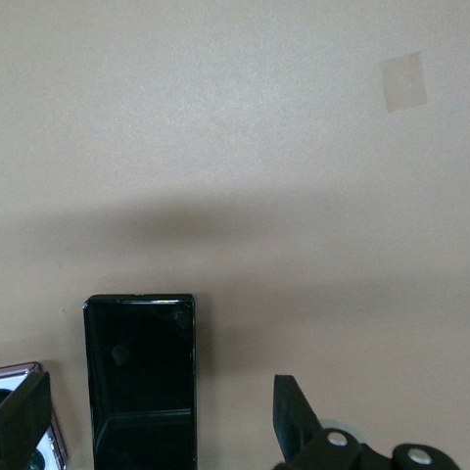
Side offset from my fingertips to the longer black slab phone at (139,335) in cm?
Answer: 2.0 cm to the left
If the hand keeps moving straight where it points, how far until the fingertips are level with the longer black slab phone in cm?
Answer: 7.6 cm
